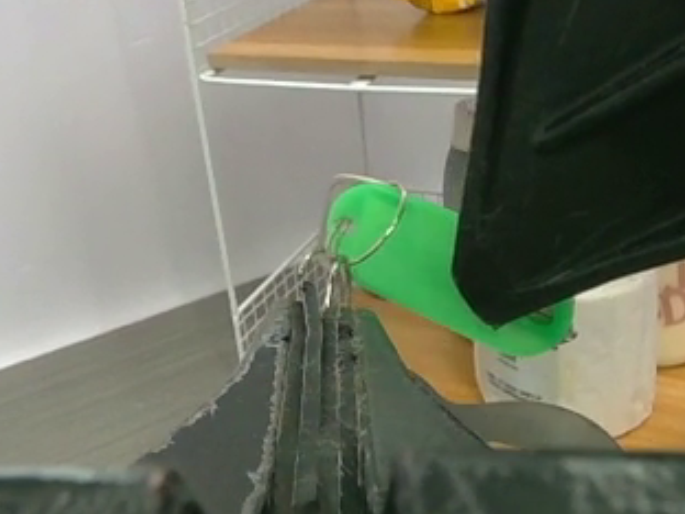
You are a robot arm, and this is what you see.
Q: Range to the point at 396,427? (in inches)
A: About 3.6 in.
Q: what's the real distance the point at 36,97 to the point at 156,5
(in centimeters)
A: About 11.1 cm.
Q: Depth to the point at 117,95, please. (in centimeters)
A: About 64.6 cm.
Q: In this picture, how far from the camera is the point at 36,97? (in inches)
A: About 24.4 in.
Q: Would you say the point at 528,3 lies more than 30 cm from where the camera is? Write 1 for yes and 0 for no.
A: 0
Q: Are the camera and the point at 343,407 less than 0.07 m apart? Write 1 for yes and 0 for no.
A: 0
